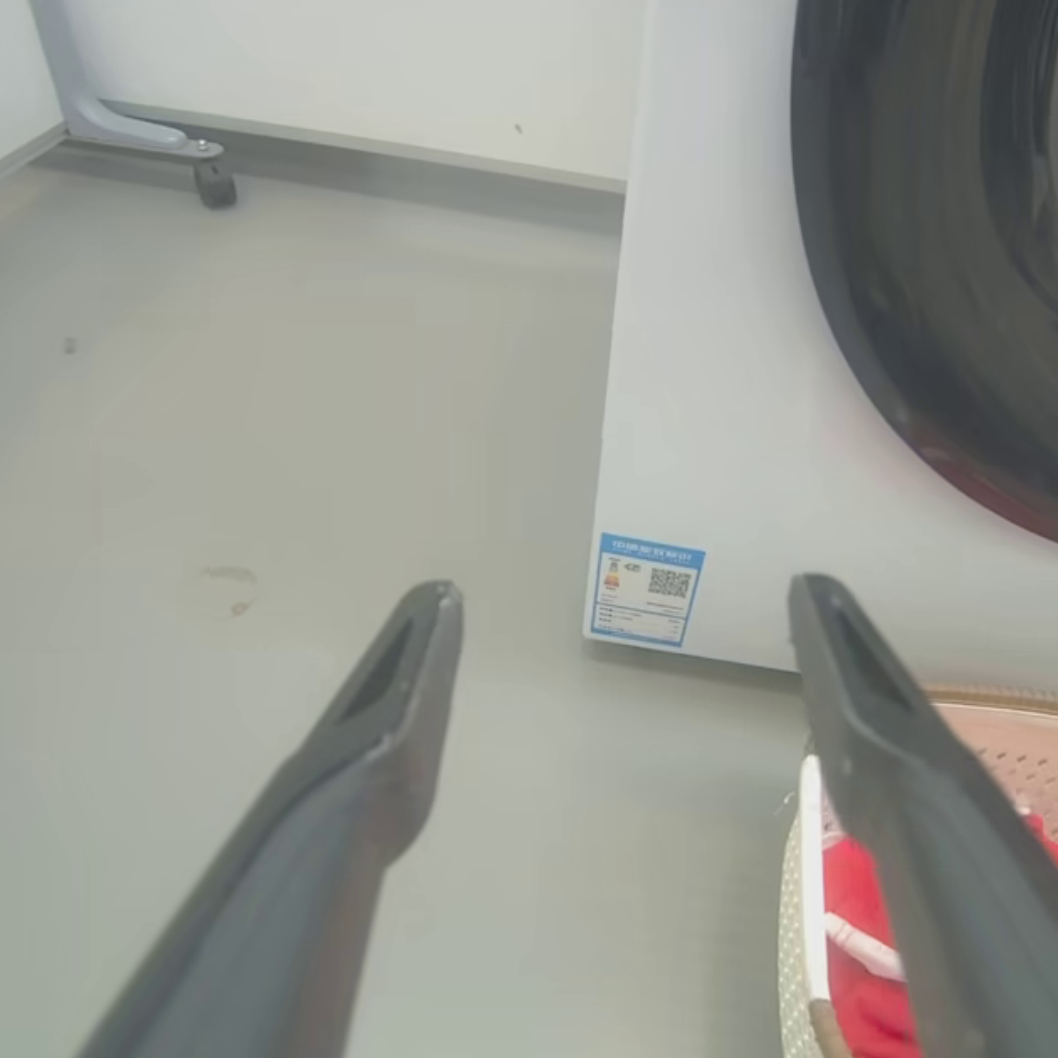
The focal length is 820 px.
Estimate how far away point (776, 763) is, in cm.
57.5
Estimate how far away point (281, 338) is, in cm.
85.6
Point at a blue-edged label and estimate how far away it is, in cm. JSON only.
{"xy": [644, 570], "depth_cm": 53.5}
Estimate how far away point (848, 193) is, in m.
0.318
